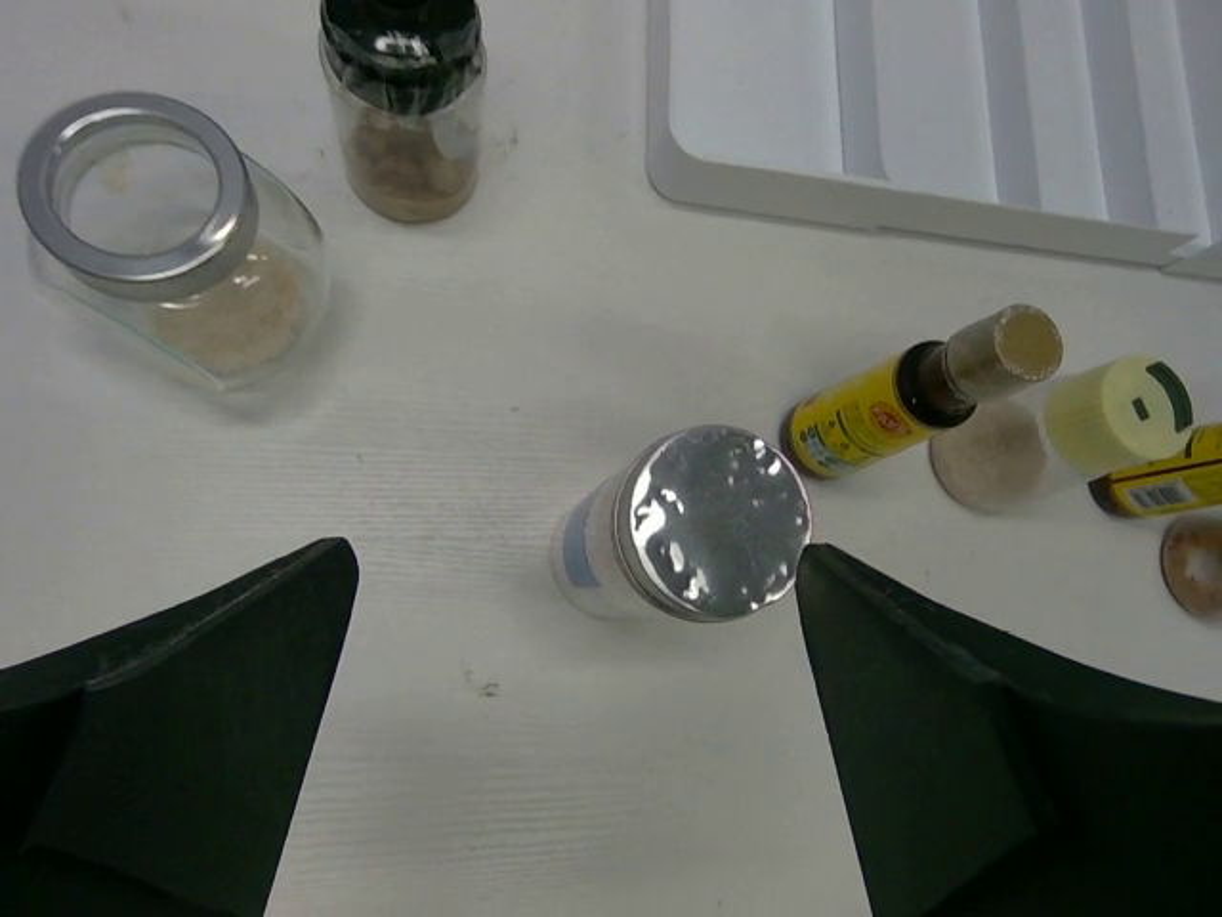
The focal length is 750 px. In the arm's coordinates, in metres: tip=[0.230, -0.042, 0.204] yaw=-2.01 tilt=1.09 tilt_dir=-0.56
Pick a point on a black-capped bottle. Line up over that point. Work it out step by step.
Black-capped bottle: at (403, 106)
Going straight down, the gripper lands at: (491, 590)
Gap right in the image ≈ -0.047 m
Gap up in the image ≈ 0.175 m
Image right, in the arm's axes = (cos(yaw), sin(yaw)) = (cos(-2.01), sin(-2.01)) = (-0.425, -0.905)
Image up, in the arm's axes = (-sin(yaw), cos(yaw)) = (0.905, -0.425)
Move = gap right × image right + gap up × image up = -0.047 × (-0.425, -0.905) + 0.175 × (0.905, -0.425) = (0.178, -0.032) m
Goal = tip + move = (0.230, -0.042) + (0.178, -0.032) = (0.408, -0.074) m
Length of the move = √(0.178² + (-0.032)²) = 0.181 m
Lined up before moving (within 0.02 m)? 0.181 ≥ 0.02, so no
